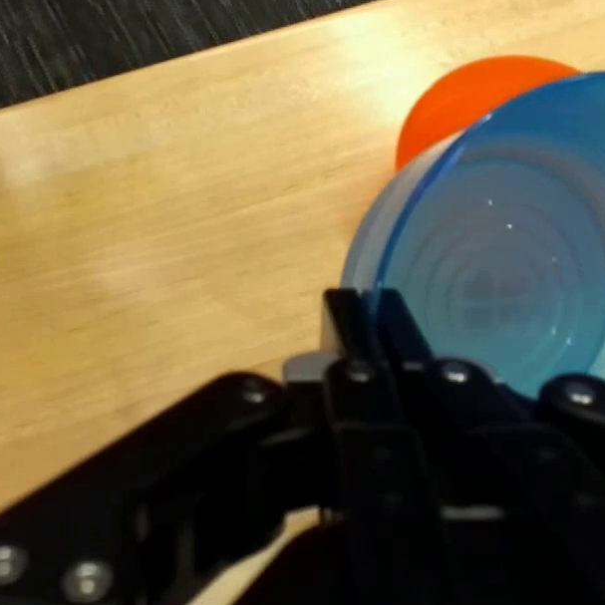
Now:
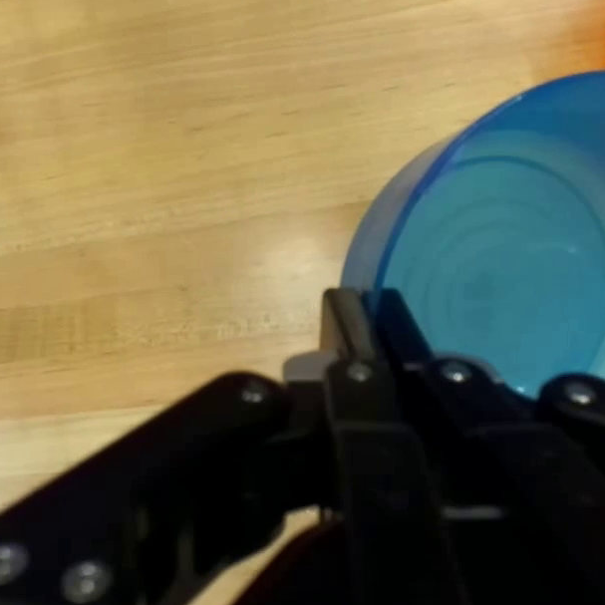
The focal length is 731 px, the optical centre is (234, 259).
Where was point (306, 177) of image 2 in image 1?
[180, 359]
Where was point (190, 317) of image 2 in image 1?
hidden
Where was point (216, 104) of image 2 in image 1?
[91, 305]
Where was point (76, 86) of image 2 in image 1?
out of view
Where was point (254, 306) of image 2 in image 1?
hidden
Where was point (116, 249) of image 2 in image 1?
[12, 452]
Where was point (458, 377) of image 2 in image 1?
on the gripper
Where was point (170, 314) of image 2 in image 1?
hidden
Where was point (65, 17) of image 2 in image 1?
out of view
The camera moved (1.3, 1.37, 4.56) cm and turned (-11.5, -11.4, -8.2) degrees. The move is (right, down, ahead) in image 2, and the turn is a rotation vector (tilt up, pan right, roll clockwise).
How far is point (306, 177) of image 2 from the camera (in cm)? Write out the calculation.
Same point in image 1: (180, 359)
Lens distortion: small
Without the rotation = (180, 359) rotated by (11.5, 11.4, 8.2) degrees = (323, 213)
Parallax in y = 213 - 177 = 36 px
Pixels from centre = 213 - 259 = -46 px
Depth = (focal length * move down - pixels from centre * move ahead) / parallax = (731 * 1.37 - (-46) * 4.56) / 36 = (1001.47 - (-209.76)) / 36 = 1211.23 / 36 = 33.6 cm
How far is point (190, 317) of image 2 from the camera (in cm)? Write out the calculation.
Same point in image 1: hidden, so can't triangulate
Depth ~ 33.5 cm
